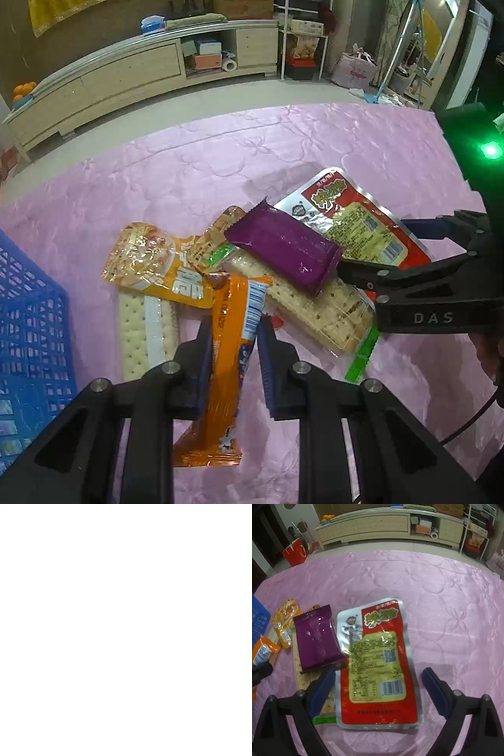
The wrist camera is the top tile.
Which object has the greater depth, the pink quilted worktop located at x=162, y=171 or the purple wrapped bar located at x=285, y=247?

the pink quilted worktop

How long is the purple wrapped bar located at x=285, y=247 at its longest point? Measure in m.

0.078 metres

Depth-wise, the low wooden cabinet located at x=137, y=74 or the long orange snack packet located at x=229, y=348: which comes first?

the long orange snack packet

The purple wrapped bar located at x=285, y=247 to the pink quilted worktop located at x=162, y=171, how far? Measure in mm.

161 millimetres

